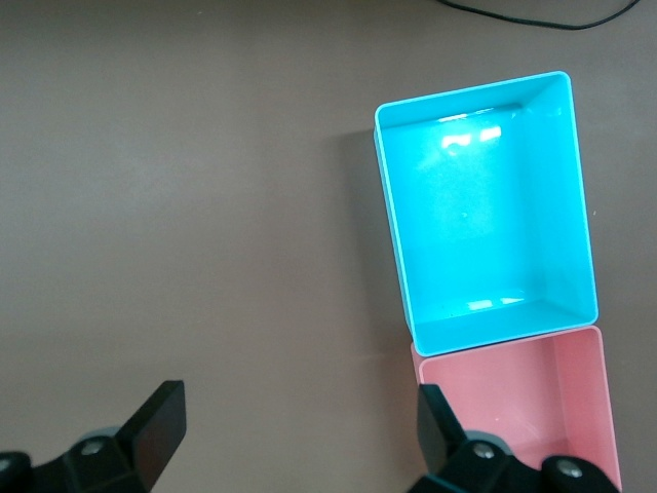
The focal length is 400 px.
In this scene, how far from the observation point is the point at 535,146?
56.2cm

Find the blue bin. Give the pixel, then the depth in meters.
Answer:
(482, 216), 0.591 meters

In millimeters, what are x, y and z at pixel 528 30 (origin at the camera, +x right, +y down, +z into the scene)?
(283, -312, 564)

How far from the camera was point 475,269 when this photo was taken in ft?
1.967

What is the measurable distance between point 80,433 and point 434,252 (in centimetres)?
61.8

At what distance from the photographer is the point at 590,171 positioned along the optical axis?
586mm

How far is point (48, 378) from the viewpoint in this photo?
60.8 centimetres

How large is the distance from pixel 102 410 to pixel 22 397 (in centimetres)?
12.3

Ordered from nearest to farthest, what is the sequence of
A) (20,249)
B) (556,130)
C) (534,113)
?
(556,130) → (534,113) → (20,249)

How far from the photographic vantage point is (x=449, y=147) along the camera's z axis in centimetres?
58.1

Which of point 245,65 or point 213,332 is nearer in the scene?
point 245,65

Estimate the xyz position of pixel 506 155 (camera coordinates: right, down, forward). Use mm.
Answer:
(259, -136, 583)

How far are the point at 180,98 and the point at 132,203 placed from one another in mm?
169

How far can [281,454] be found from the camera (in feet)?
2.054

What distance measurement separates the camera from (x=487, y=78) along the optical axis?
0.570 meters

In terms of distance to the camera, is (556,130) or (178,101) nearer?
(556,130)

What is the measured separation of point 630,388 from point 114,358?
80.9cm

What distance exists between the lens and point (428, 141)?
1.900 feet
